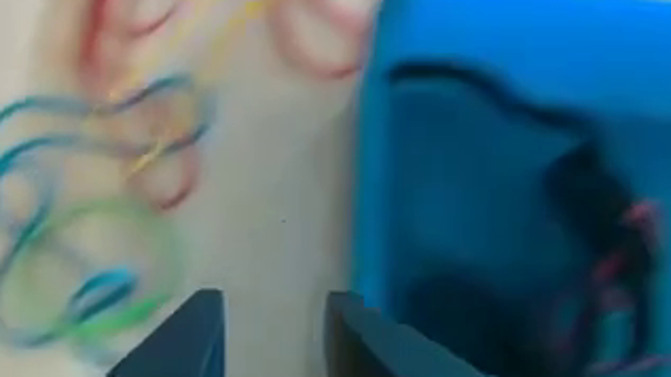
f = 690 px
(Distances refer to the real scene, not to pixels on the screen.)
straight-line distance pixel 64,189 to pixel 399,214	13.4 centimeters
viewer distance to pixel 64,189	25.9 centimeters
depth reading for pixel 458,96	30.6 centimeters
